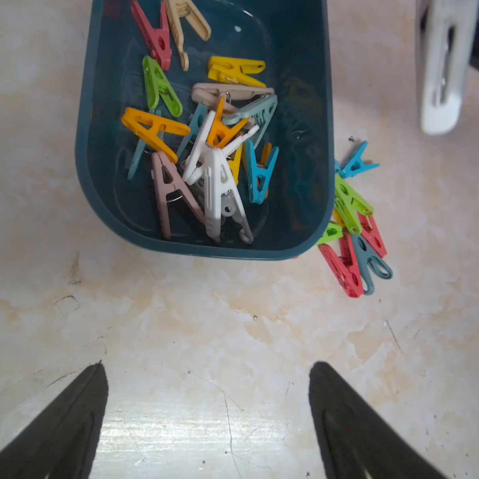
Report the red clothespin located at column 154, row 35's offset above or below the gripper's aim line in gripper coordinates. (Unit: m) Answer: up 0.122 metres
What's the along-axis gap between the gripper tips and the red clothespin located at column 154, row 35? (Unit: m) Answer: 0.193 metres
